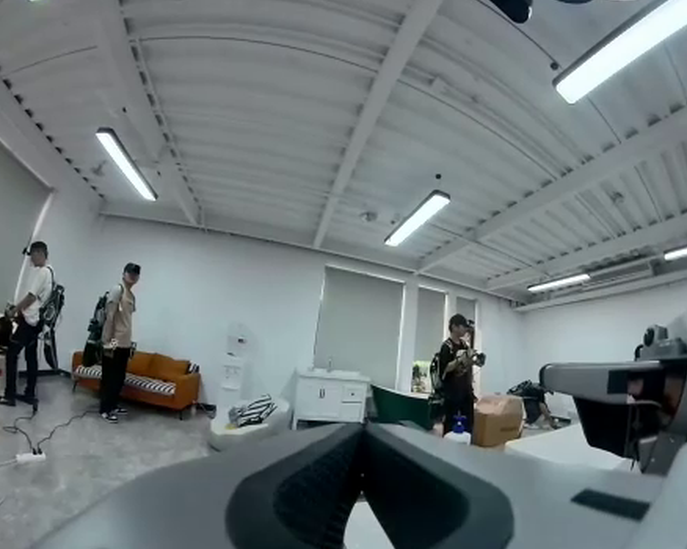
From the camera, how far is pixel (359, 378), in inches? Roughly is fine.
around 119 in
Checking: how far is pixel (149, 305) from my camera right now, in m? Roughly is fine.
around 2.96 m
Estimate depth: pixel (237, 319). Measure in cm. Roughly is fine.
around 329 cm
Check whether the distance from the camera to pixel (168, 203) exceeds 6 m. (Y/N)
N
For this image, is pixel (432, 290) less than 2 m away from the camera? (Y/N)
N
